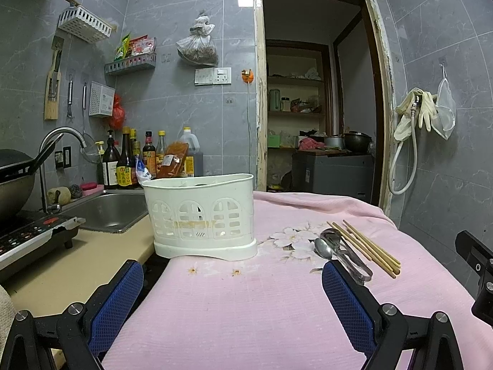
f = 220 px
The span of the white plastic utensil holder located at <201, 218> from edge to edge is 17.3 centimeters.
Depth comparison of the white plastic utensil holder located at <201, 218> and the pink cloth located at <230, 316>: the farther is the white plastic utensil holder.
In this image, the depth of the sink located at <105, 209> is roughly 78.9 centimeters.
